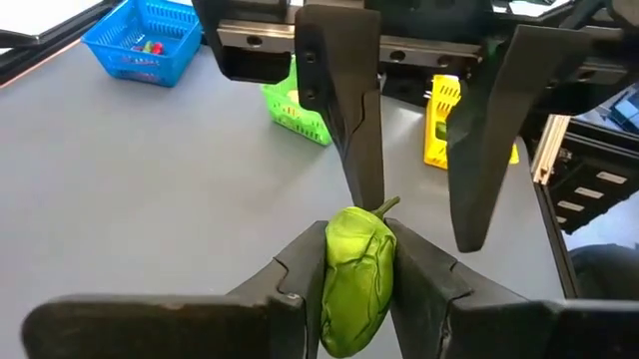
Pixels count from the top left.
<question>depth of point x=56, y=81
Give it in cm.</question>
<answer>42.1</answer>
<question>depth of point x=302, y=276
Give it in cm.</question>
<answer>7.0</answer>
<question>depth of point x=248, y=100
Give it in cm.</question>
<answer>46.7</answer>
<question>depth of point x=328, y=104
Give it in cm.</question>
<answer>13.4</answer>
